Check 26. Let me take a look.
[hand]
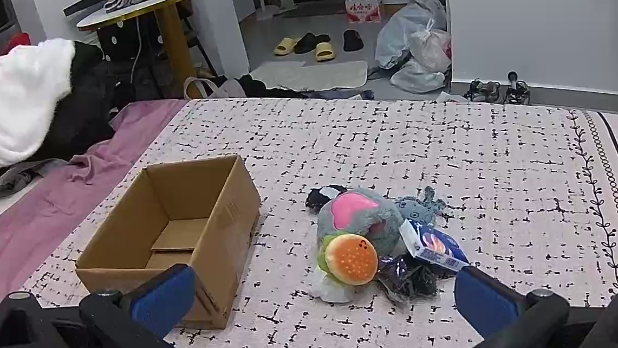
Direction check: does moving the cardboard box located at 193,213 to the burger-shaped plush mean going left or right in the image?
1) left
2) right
2) right
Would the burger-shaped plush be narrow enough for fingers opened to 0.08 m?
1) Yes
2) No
1) Yes
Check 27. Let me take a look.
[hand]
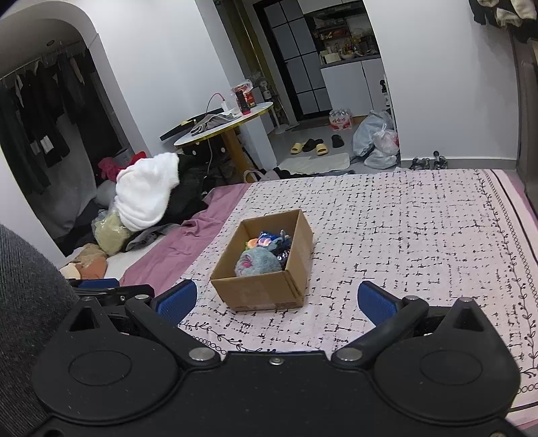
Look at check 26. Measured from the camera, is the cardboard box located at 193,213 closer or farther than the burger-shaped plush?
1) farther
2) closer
1) farther
